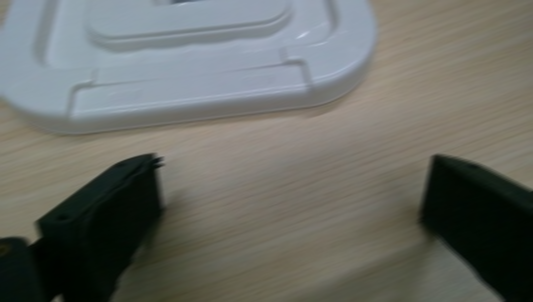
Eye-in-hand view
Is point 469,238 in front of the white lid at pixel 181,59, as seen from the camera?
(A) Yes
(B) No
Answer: (A) Yes
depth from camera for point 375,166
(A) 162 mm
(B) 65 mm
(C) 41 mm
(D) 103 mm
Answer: (D) 103 mm
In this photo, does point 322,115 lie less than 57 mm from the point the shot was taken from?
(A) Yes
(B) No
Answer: (B) No
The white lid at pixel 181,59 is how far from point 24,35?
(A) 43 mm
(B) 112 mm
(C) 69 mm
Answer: (C) 69 mm
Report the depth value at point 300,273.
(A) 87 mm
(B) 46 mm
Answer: (A) 87 mm
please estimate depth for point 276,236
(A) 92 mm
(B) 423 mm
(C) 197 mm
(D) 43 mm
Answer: (A) 92 mm
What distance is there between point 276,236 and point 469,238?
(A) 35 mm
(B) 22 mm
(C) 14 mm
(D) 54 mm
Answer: (D) 54 mm
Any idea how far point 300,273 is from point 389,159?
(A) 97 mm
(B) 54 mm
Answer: (B) 54 mm
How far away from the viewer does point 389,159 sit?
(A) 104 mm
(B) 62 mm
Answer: (A) 104 mm
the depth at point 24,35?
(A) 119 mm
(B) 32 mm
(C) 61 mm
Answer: (A) 119 mm
